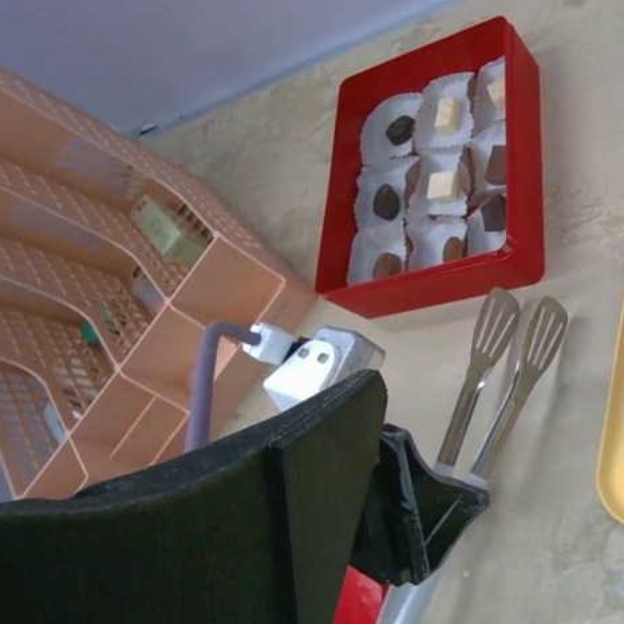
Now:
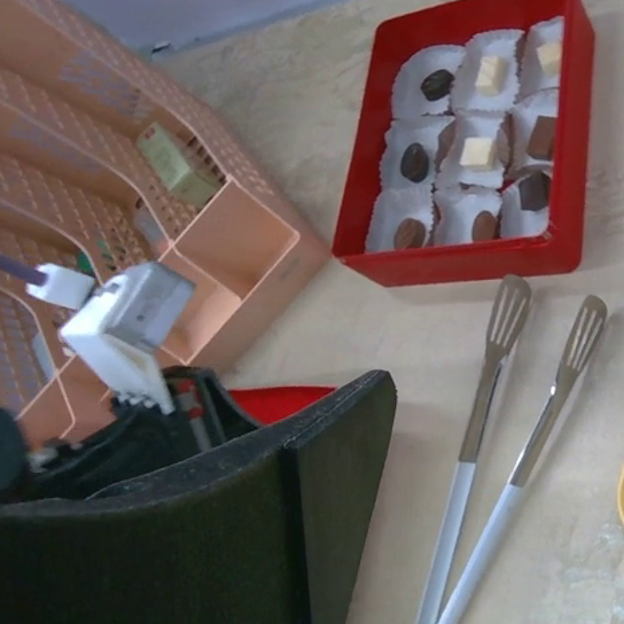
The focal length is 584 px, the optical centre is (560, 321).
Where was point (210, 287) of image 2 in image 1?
[207, 338]
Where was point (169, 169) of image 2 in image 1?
[161, 235]
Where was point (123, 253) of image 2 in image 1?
[125, 319]
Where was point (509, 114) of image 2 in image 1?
[467, 147]
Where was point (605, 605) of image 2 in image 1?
[597, 587]
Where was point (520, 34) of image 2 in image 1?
[470, 75]
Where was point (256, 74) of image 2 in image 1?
[236, 141]
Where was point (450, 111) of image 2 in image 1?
[414, 152]
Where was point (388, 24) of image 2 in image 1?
[350, 81]
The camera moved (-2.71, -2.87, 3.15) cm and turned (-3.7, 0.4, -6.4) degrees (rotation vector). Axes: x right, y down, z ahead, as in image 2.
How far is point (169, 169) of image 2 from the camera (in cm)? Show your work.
In image 1: (161, 235)
Lens distortion: small
Without the rotation = (161, 235) rotated by (3.7, -0.4, 6.4) degrees = (164, 150)
Parallax in y = 150 - 169 = -19 px
Pixels from centre = 150 - 321 = -171 px
Depth = (focal length * move down - pixels from centre * move ahead) / parallax = (584 * (-2.87) - (-171) * 3.15) / (-19) = (-1676.08 - (-538.65)) / (-19) = -1137.43 / (-19) = 59.9 cm
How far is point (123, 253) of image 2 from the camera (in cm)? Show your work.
In image 1: (125, 319)
Lens distortion: too large to triangulate
Depth: about 62.3 cm
